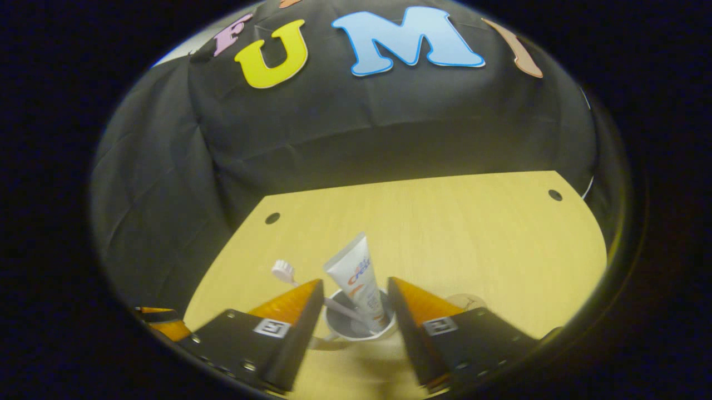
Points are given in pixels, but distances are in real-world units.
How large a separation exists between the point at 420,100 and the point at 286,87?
38.2 centimetres

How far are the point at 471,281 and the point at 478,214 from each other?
169 millimetres

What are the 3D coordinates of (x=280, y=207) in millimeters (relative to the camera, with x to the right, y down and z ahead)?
(-230, -37, 564)

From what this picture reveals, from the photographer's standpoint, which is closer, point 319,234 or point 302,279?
point 302,279

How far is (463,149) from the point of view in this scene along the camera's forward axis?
380 mm

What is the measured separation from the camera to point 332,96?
39.0 cm

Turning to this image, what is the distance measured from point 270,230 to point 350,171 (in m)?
0.31

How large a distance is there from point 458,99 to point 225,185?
0.92 meters

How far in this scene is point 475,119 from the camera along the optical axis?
1.013ft

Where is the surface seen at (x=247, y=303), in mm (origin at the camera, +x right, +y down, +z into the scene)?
(-197, 185, 271)

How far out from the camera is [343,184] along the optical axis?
0.58m

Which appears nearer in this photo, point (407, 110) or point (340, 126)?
point (407, 110)

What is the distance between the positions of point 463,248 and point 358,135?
0.40 m

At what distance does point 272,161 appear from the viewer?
59.6cm

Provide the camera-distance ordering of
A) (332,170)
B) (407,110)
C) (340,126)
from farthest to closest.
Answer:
(332,170) → (340,126) → (407,110)

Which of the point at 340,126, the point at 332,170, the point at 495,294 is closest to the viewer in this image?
the point at 495,294

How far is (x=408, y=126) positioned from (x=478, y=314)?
0.46m

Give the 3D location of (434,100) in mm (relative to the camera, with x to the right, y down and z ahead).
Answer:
(196, -313, 317)

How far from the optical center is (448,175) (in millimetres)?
451

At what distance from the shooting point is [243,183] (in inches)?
27.20

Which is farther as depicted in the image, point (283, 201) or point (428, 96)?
point (283, 201)

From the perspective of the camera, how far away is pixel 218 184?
0.66 m

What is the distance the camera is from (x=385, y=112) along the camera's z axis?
0.38 metres
